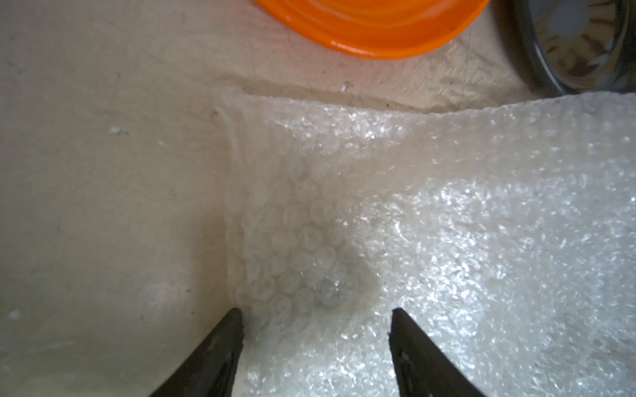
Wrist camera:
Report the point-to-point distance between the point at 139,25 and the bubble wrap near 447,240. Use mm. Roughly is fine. 165 mm
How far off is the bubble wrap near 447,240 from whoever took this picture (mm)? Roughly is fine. 123 mm
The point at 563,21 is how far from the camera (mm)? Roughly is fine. 128 mm
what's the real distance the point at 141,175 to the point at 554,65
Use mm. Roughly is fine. 208 mm
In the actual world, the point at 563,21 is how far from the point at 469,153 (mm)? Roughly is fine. 93 mm
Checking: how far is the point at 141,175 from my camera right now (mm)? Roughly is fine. 84 mm
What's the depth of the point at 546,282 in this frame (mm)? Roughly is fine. 146 mm
